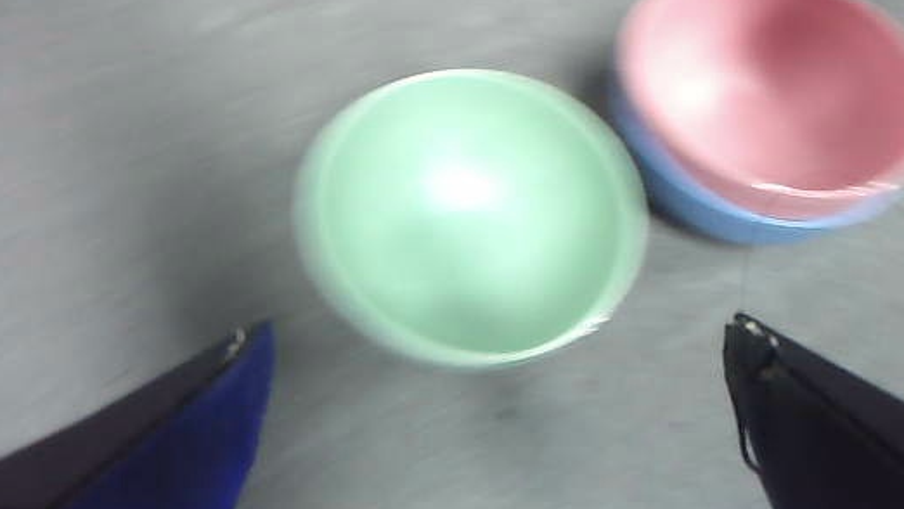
Would a 38 cm advance of the TCP along its approach vector fall short of the green bowl at column 470, row 213?
Answer: no
Along the gripper's axis, how far is the red bowl at column 773, row 97 ahead of the jaws? A rough figure will do.
Answer: 34 cm
Work out how far left or right the red bowl at column 773, row 97 is from the claw. A rough figure will do.
Answer: right: 16 cm
Based on this wrist cam shot, is the green bowl at column 470, row 213 left of where the TCP is now?
Answer: yes
Quick one: fingertip distance to the blue bowl at column 716, row 213? A rough figure will do.
Answer: 27 cm
